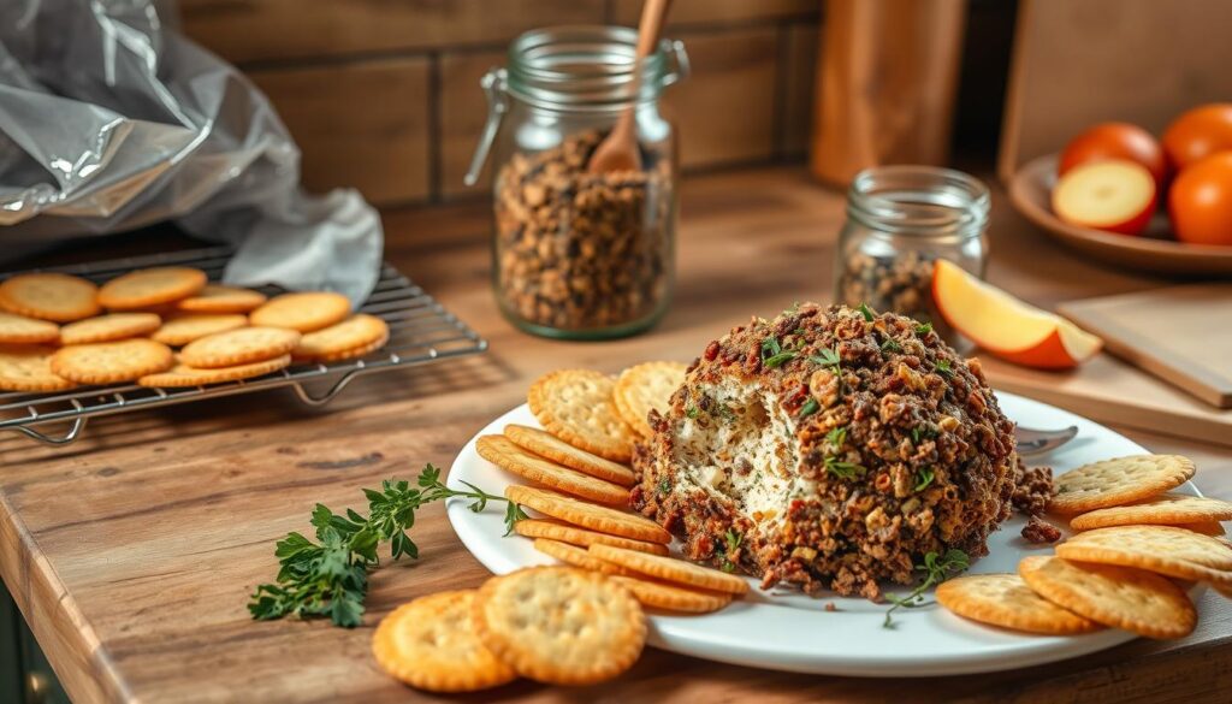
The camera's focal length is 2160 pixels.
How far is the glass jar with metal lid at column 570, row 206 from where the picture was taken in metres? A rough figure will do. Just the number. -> 0.93
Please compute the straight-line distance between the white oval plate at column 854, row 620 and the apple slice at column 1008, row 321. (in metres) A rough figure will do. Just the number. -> 0.27
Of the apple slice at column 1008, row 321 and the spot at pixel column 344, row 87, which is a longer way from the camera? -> spot at pixel column 344, row 87
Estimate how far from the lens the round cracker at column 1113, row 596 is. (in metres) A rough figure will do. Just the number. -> 0.68
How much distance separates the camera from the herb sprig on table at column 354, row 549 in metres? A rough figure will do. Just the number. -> 0.73
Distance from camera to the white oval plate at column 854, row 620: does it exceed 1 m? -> No.
